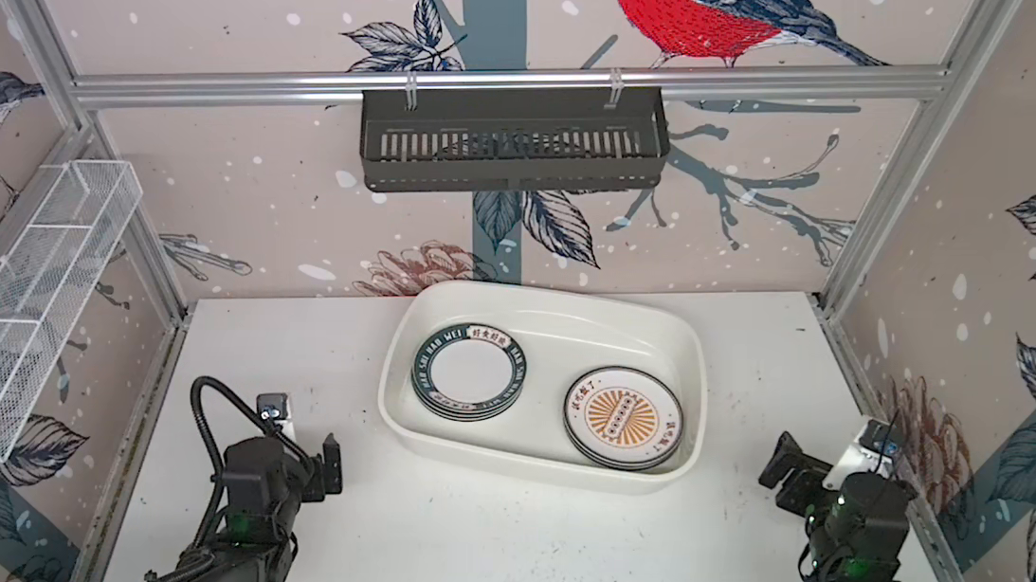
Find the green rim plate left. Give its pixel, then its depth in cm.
(470, 371), 110.6 cm
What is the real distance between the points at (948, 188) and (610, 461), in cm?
63.7
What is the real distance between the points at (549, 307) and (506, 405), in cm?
19.1
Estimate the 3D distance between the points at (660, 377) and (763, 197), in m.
0.341
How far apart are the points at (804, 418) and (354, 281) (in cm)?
78.8
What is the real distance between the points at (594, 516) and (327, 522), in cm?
37.8
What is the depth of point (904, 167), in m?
1.034
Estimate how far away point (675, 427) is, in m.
1.030
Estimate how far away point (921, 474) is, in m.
1.039
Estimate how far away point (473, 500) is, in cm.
98.3
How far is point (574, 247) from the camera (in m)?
1.204
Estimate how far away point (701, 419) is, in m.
0.966
